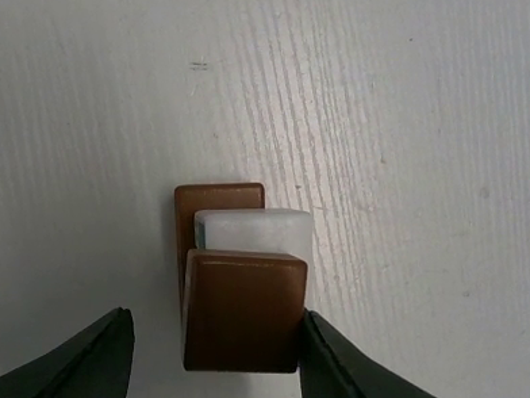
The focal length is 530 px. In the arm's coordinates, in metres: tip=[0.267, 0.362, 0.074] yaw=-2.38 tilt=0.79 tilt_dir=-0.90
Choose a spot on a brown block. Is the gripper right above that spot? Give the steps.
Brown block: at (244, 306)
Going straight down, the gripper lands at: (214, 323)
Gap right in the image ≈ 0.007 m
Gap up in the image ≈ 0.007 m
Image right, in the arm's axes = (cos(yaw), sin(yaw)) = (cos(-2.38), sin(-2.38)) = (-0.724, -0.690)
Image up, in the arm's axes = (-sin(yaw), cos(yaw)) = (0.690, -0.724)
Move = gap right · image right + gap up · image up = 0.007 · (-0.724, -0.690) + 0.007 · (0.690, -0.724) = (0.000, -0.010) m
Target = tip + move = (0.267, 0.362) + (0.000, -0.010) = (0.267, 0.352) m
Distance to move = √(0.000² + (-0.010)²) = 0.010 m
Lined up (within 0.02 m)? 0.010 < 0.02, so yes
